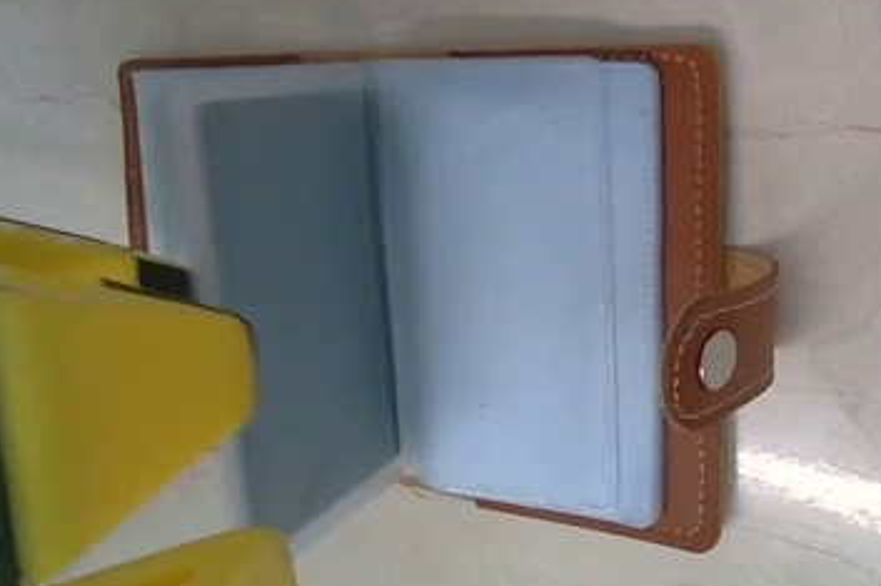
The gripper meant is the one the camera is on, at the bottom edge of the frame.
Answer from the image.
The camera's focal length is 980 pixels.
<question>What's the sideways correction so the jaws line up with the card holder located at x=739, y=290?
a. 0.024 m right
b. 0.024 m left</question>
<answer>a</answer>
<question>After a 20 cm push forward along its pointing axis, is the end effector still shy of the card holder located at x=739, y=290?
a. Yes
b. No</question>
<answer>b</answer>
